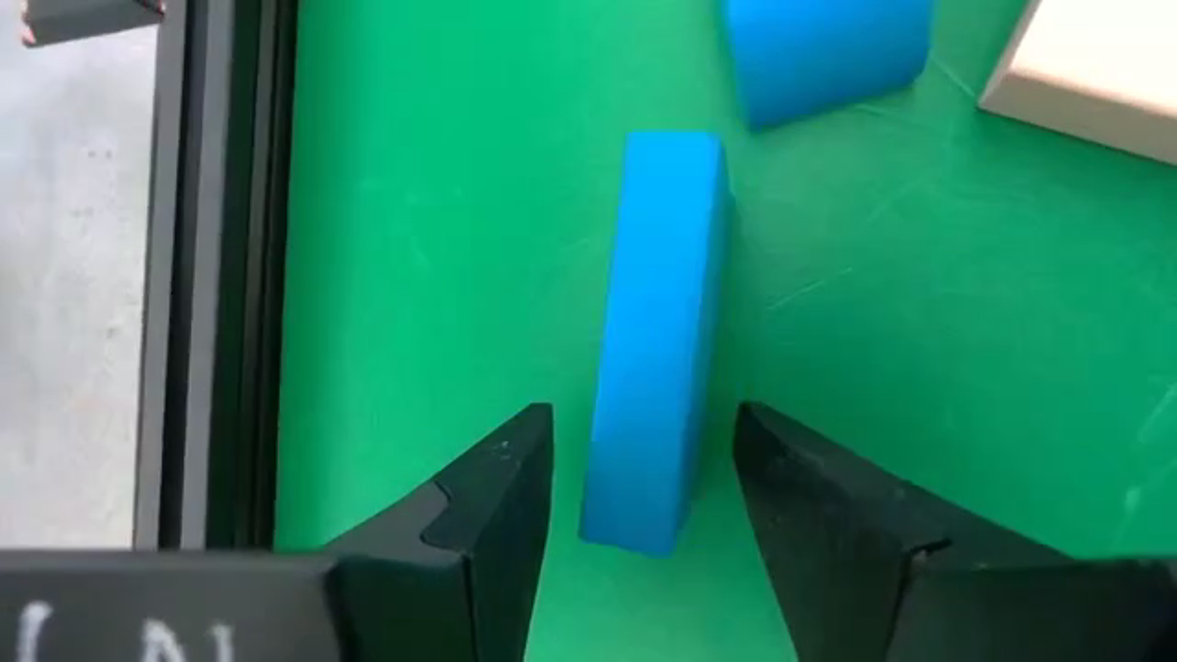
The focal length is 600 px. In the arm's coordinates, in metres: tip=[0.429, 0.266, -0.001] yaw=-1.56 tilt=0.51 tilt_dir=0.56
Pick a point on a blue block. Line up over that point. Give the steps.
Blue block: pixel (628, 440)
Going straight down, the gripper lands at: (648, 439)
Gap right in the picture ≈ 0.001 m
Gap up in the picture ≈ 0.002 m
Picture right, in the arm's axes = (cos(yaw), sin(yaw)) = (cos(-1.56), sin(-1.56)) = (0.011, -1.000)
Picture up, in the arm's axes = (-sin(yaw), cos(yaw)) = (1.000, 0.011)
Move = gap right × picture right + gap up × picture up = 0.001 × (0.011, -1.000) + 0.002 × (1.000, 0.011) = (0.002, -0.001) m
Target = tip + move = (0.429, 0.266) + (0.002, -0.001) = (0.431, 0.265) m
Length of the move = √(0.002² + (-0.001)²) = 0.002 m
Lined up already (within 0.02 m)? 0.002 < 0.02, so yes
